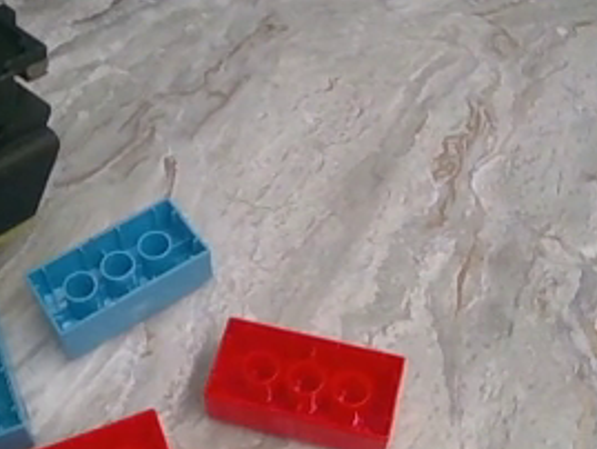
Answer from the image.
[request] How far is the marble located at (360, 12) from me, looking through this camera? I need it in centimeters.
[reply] around 43.7 cm
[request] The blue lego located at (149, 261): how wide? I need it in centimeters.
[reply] around 3.8 cm
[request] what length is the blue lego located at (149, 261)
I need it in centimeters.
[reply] around 6.4 cm
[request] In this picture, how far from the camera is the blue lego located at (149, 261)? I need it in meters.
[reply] around 0.329 m
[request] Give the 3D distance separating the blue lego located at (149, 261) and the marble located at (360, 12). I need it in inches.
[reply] around 7.4 in
